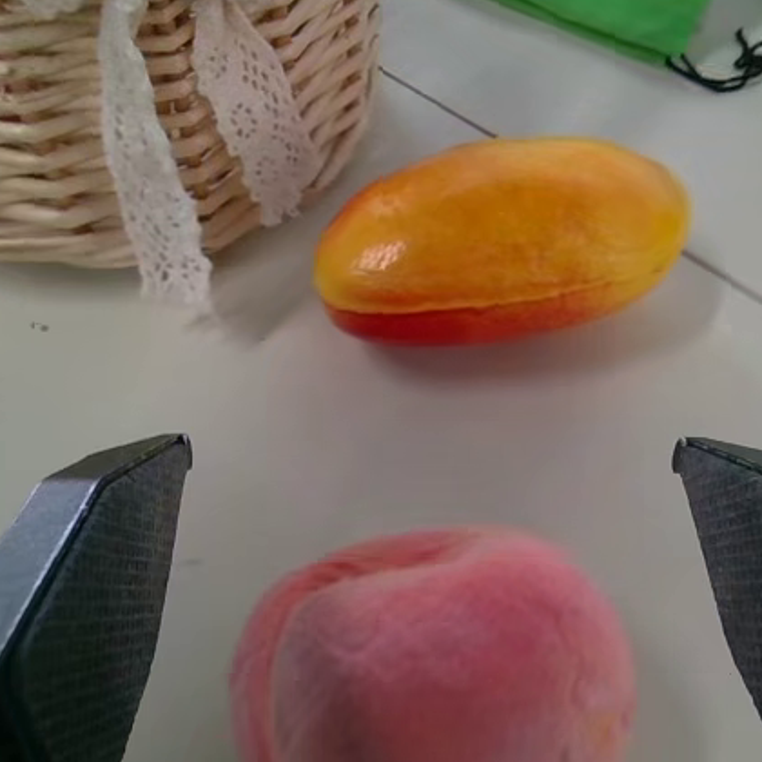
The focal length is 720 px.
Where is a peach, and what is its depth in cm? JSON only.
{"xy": [494, 240], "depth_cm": 18.7}
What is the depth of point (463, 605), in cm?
10.0
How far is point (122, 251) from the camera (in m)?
0.214
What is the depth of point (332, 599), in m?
0.095
